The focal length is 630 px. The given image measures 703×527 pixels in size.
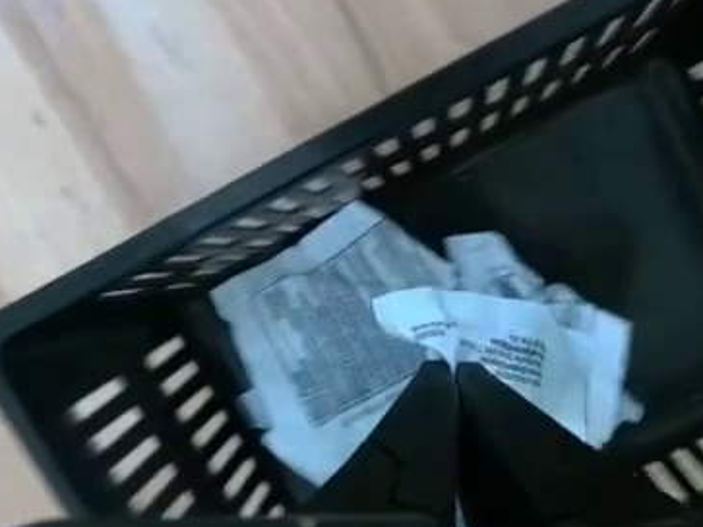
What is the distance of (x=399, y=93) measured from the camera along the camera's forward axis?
0.300ft

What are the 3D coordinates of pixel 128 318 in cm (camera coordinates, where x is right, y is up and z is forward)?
(-4.6, -1.2, 13.4)

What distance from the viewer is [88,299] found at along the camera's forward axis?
106 millimetres

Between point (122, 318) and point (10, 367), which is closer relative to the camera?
point (10, 367)

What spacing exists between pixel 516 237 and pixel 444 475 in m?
0.088

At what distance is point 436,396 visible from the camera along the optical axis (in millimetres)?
89

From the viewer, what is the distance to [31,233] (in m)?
0.160

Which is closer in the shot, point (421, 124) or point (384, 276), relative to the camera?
point (421, 124)

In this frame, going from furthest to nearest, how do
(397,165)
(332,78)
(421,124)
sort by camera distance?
(332,78) > (397,165) > (421,124)

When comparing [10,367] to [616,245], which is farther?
[616,245]

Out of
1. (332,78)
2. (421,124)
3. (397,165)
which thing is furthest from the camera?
(332,78)

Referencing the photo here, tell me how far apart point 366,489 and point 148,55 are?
0.404 ft

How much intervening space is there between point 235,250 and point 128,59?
0.060 meters

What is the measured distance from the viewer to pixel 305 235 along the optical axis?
142mm

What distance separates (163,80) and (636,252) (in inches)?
4.65

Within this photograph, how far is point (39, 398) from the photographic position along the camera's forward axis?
111 millimetres

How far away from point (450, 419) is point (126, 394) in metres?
0.074

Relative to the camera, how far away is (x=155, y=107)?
0.152 metres

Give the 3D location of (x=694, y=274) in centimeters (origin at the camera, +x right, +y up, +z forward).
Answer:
(8.0, -0.2, 14.2)

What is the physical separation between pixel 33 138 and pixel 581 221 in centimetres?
13.2

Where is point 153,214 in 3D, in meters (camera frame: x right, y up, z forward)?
(-0.048, 0.012, 0.156)

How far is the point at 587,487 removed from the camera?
62mm

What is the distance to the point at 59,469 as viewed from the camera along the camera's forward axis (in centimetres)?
10.9
